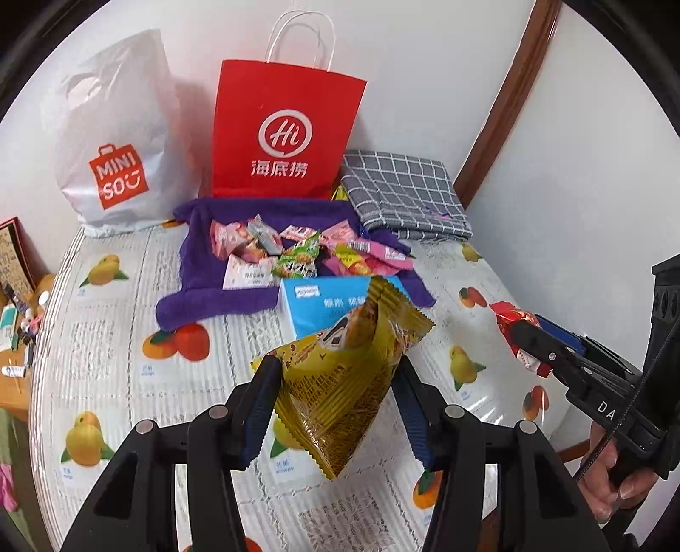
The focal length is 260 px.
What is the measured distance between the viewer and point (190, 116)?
342 millimetres

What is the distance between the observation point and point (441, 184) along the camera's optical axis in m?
0.610

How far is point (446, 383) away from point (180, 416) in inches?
12.74

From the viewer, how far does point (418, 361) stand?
13.08 inches

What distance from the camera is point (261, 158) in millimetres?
371

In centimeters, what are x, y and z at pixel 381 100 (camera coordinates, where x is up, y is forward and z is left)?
(42.3, 44.7, -9.9)

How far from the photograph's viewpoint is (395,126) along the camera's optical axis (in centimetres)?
51.3

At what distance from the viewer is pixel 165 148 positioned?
265 mm

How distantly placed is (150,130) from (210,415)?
14.36 inches

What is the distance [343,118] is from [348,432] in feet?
1.418

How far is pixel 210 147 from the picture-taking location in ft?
1.342

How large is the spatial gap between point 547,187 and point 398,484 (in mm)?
731

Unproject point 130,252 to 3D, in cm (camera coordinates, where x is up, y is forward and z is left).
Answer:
(6.5, 30.8, 31.8)

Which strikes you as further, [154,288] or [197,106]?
[197,106]

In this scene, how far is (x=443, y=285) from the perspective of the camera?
45.7 cm

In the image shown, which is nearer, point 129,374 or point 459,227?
point 129,374

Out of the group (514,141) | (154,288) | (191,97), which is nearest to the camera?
(154,288)

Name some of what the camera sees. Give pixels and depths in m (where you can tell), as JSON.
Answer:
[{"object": "white plastic bag", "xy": [119, 161]}, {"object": "yellow-gold snack packet", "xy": [344, 378], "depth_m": 0.099}, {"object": "purple towel", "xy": [204, 297], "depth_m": 0.268}, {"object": "red paper bag", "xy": [285, 136], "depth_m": 0.352}]
